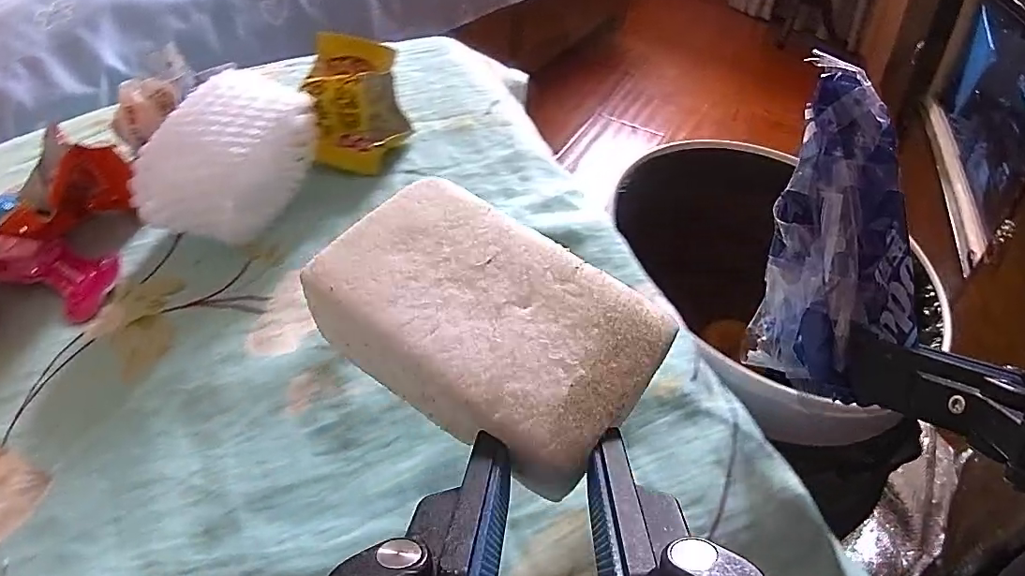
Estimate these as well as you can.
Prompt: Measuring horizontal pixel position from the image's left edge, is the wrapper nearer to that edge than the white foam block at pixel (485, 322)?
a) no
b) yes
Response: a) no

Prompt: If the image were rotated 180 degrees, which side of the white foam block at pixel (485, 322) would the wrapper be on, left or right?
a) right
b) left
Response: b) left

